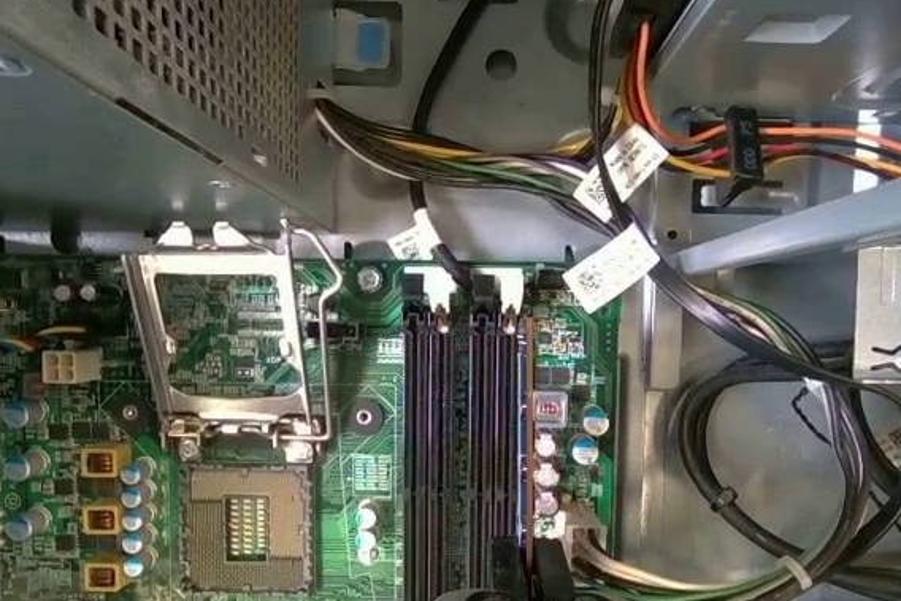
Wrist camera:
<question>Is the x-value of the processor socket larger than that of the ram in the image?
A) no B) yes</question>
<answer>A</answer>
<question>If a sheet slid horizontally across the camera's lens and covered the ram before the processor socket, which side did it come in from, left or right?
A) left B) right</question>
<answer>B</answer>
